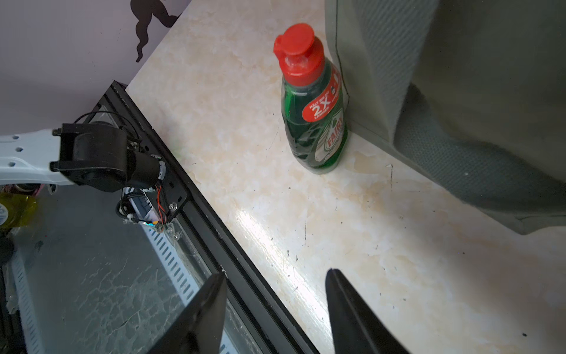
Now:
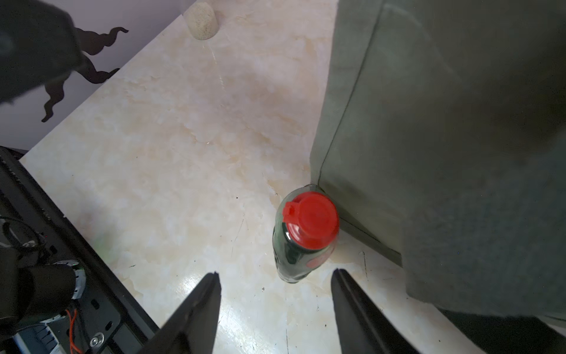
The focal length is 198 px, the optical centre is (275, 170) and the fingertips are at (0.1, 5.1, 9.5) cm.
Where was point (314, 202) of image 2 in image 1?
[296, 28]
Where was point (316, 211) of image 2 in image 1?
[297, 34]
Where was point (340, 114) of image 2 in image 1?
out of view
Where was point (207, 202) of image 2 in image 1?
[248, 118]
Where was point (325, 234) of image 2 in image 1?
[303, 49]
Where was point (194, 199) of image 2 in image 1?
[238, 115]
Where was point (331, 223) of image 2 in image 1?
[308, 41]
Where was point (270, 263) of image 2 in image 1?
[297, 169]
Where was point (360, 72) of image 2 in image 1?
out of view
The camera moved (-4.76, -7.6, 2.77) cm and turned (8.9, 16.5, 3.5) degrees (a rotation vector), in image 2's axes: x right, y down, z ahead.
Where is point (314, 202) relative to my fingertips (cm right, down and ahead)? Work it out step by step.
Match in image 1: (296, 28)
Lens distortion: small, but non-square pixels can throw off triangulation
Depth ≈ 10.3 cm
Right of the camera = (x − centre x) × depth ÷ focal length = (314 − 275) × 10.3 ÷ 198 = 2.0 cm
Down from the camera = (y − centre y) × depth ÷ focal length = (202 − 170) × 10.3 ÷ 198 = 1.7 cm
From the fingertips = (right, down, depth) − fingertips = (2.0, 1.7, 10.3) − (0.1, 5.1, 9.5) = (1.9, -3.4, 0.8) cm
Between the fingers? no
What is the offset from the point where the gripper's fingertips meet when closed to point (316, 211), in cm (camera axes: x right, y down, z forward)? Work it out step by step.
Match in image 1: (297, 34)
Lens distortion: small, but non-square pixels can throw off triangulation
Depth ≈ 10.2 cm
Right of the camera = (x − centre x) × depth ÷ focal length = (316 − 275) × 10.2 ÷ 198 = 2.1 cm
Down from the camera = (y − centre y) × depth ÷ focal length = (211 − 170) × 10.2 ÷ 198 = 2.1 cm
From the fingertips = (right, down, depth) − fingertips = (2.1, 2.1, 10.2) − (0.1, 5.1, 9.5) = (2.0, -3.0, 0.7) cm
Between the fingers? no
